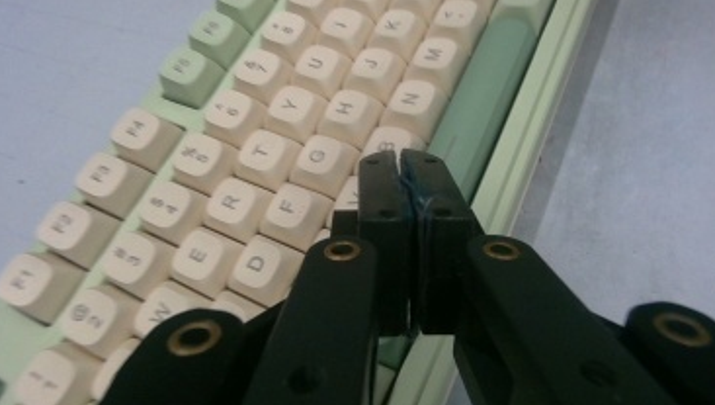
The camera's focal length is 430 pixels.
Along the camera's viewing axis, the green space bar at 483,89 is 13.1cm out.
Looking through the camera, the keyboard at 256,108 is about 14.6cm away.
As far as I can tell, the point at 669,274 is 11.8cm from the camera.
From the point at 669,274 to the keyboard at 256,108 it is 13.8cm.
The distance from the camera to the point at 350,182 is 12.6cm.
The green space bar at 483,89 and the point at 350,182 are 5.1cm apart.
